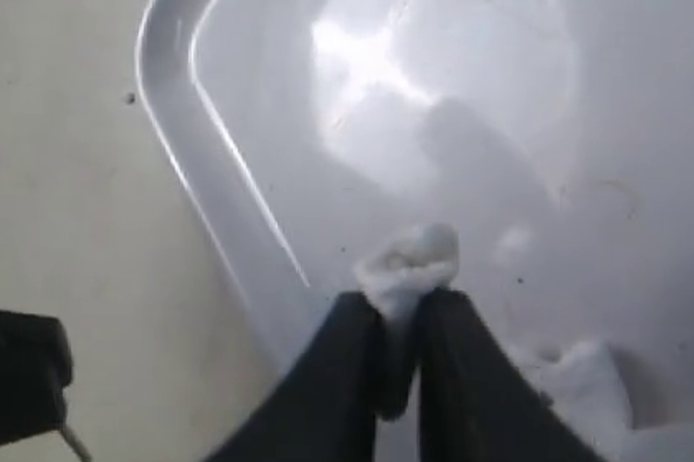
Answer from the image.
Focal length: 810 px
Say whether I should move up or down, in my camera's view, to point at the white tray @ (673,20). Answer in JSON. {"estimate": "up"}
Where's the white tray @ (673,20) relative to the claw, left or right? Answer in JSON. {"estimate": "right"}
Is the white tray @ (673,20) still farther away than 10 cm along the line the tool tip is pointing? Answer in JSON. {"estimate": false}
